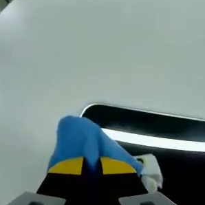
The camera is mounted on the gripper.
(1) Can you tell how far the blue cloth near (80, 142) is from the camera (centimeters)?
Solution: 12.0 cm
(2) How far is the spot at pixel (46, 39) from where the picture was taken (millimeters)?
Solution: 251 mm
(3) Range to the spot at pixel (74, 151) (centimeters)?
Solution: 11.7 cm
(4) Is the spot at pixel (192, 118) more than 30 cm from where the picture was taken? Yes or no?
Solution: no
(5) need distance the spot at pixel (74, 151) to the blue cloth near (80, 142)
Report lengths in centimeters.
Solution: 1.0 cm
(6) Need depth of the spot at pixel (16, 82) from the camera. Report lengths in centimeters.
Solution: 22.2 cm
